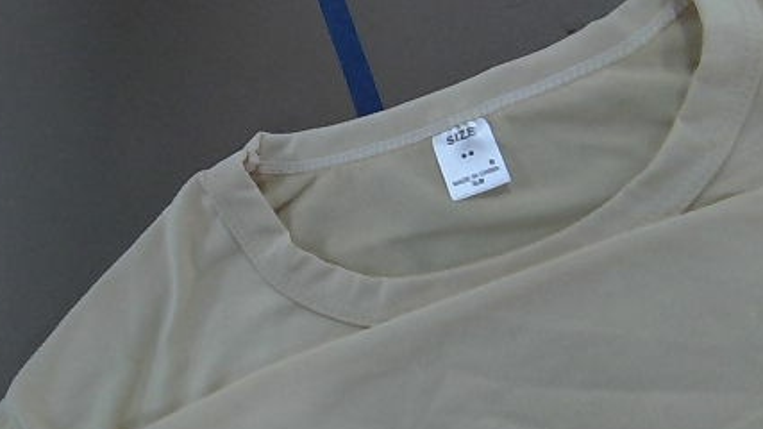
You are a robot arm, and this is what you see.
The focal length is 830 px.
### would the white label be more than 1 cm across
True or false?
true

